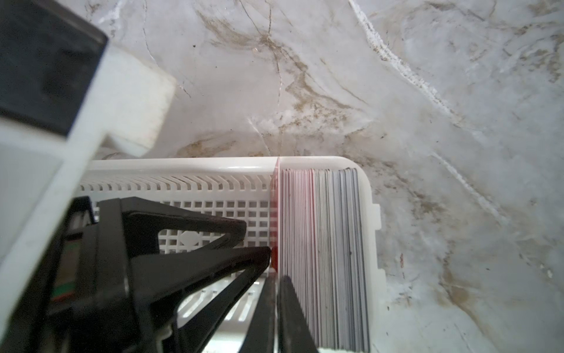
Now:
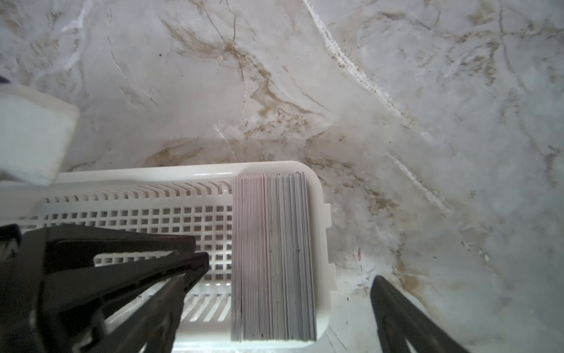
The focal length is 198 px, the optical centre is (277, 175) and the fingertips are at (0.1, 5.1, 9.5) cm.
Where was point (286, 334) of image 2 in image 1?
[336, 343]
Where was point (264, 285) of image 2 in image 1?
[311, 287]
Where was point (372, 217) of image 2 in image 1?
[416, 222]
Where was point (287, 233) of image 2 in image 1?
[338, 233]
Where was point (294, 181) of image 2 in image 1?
[345, 177]
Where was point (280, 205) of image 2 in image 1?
[330, 203]
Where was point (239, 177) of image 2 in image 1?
[285, 170]
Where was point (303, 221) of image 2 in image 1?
[356, 222]
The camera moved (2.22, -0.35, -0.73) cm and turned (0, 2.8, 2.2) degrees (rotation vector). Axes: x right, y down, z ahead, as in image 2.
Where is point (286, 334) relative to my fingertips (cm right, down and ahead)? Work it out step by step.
Same point in image 1: (336, 343)
Lens distortion: small
Without the rotation = (336, 343) rotated by (0, -2.8, -2.2) degrees = (332, 338)
Parallax in x = 332 - 286 = 46 px
Pixels from centre = 332 - 277 = 55 px
Depth = (focal length × move right - pixels from centre × move ahead) / parallax = (198 × 2.22 - 55 × (-0.73)) / 46 = (439.56 - (-40.15)) / 46 = 479.71 / 46 = 10.4 cm
Right of the camera ≈ 0.5 cm
Down from the camera ≈ 7.8 cm
From the fingertips = (right, down, depth) - fingertips = (0.5, 7.8, 10.4) - (0.1, 5.1, 9.5) = (0.4, 2.7, 0.9) cm
Between the fingers? no
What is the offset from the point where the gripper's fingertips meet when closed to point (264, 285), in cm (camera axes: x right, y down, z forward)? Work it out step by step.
Same point in image 1: (311, 287)
Lens distortion: small
Without the rotation = (311, 287) rotated by (0, -2.8, -2.2) degrees = (305, 285)
Parallax in x = 305 - 264 = 41 px
Pixels from centre = 305 - 277 = 28 px
Depth = (focal length × move right - pixels from centre × move ahead) / parallax = (198 × 2.22 - 28 × (-0.73)) / 41 = (439.56 - (-20.44)) / 41 = 460 / 41 = 11.2 cm
Right of the camera ≈ -0.8 cm
Down from the camera ≈ 5.8 cm
From the fingertips = (right, down, depth) - fingertips = (-0.8, 5.8, 11.2) - (0.1, 5.1, 9.5) = (-0.9, 0.7, 1.7) cm
Between the fingers? maybe
